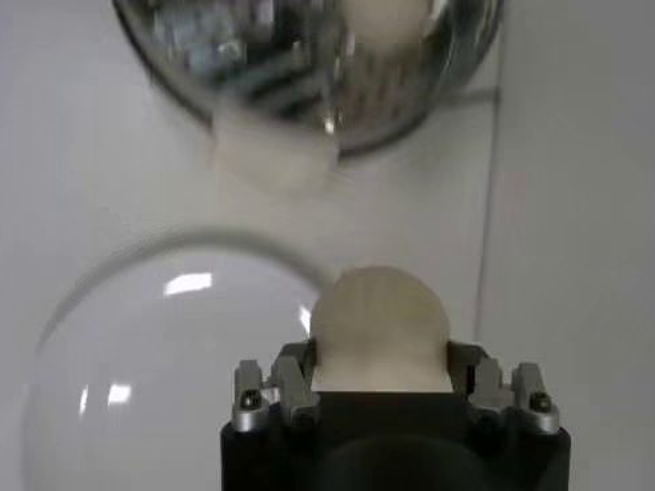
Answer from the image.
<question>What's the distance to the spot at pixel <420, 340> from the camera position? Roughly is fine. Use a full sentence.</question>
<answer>The distance from the camera to the spot at pixel <420, 340> is 9 inches.</answer>
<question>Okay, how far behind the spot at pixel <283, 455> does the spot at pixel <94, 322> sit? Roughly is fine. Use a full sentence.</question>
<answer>Behind the spot at pixel <283, 455>, at a greater camera distance, sits the spot at pixel <94, 322>, by 12 inches.</answer>
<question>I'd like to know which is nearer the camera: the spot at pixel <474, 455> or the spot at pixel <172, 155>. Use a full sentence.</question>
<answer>From the camera's viewpoint, the closer of the spot at pixel <474, 455> and the spot at pixel <172, 155> is the spot at pixel <474, 455>.</answer>
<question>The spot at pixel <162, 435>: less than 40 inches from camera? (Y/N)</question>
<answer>Y.</answer>
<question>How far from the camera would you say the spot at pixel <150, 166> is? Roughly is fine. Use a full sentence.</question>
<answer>The photo places the spot at pixel <150, 166> at a depth of 19 inches.</answer>
